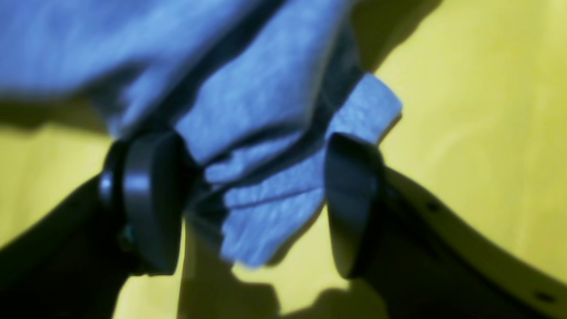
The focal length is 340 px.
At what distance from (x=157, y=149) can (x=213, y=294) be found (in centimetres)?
7.6

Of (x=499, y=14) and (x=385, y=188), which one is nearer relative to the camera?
(x=385, y=188)

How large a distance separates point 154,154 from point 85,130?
82mm

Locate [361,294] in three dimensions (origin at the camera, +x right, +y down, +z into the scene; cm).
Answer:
(2.9, 5.1, 13.3)

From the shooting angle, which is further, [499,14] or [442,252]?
[499,14]

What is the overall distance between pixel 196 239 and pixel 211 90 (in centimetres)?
6.3

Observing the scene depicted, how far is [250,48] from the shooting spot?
104 mm

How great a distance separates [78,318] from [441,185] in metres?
0.124

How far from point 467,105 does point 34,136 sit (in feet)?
0.586

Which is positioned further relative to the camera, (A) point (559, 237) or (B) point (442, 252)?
(A) point (559, 237)

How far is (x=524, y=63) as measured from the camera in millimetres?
137

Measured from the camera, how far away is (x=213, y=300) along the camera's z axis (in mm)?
134

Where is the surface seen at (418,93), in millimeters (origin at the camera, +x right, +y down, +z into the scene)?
(51, -25, 138)

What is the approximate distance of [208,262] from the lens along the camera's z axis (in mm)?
135

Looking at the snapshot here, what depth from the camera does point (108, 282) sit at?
78mm

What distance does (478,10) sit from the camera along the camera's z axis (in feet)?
0.454

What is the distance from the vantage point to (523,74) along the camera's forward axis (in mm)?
136

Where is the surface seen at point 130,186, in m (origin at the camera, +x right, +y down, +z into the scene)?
(-0.036, 0.006, 0.078)

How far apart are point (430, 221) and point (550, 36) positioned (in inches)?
4.30

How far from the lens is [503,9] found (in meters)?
0.138

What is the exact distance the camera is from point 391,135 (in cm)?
13.8
